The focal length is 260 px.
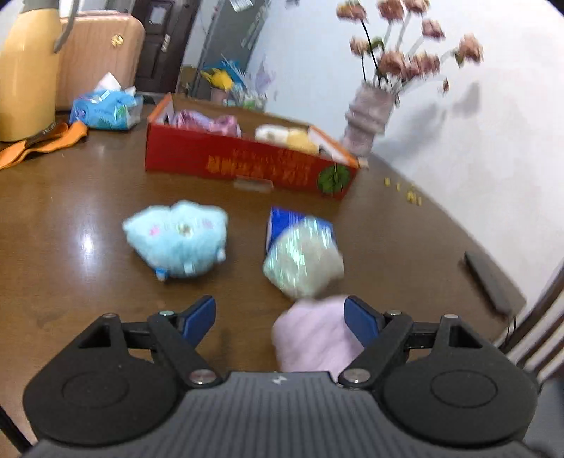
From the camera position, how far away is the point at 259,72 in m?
2.25

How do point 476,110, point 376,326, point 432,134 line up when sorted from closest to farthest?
point 376,326 → point 476,110 → point 432,134

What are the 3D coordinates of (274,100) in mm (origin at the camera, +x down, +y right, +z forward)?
(-1067, -47, 1890)

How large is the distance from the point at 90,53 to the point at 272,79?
6.227ft

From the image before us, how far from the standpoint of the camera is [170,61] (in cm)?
350.1

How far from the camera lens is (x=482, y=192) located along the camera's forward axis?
0.59 meters

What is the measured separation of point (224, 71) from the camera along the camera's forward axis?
234.6 centimetres

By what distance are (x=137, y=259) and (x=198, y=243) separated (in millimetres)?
64

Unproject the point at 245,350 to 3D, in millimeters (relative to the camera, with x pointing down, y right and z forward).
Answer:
(84, -26, 177)

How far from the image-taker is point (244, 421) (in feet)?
0.14

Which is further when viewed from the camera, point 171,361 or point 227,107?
point 227,107

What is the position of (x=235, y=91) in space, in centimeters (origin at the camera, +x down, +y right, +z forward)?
(-128.8, -40.1, 208.7)

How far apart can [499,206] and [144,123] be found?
0.91 metres

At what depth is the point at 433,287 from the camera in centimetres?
32.8

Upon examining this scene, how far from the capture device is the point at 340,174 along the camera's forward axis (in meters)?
0.41

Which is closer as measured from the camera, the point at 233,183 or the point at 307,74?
the point at 233,183

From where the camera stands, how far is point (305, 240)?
217 millimetres

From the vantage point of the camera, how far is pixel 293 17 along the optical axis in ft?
5.48

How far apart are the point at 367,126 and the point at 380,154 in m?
0.28

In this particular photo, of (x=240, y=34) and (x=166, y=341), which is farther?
(x=240, y=34)

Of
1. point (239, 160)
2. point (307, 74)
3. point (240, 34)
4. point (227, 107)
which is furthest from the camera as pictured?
point (240, 34)

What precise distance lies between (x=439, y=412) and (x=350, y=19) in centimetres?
67.8

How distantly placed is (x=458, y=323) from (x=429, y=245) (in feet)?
1.36
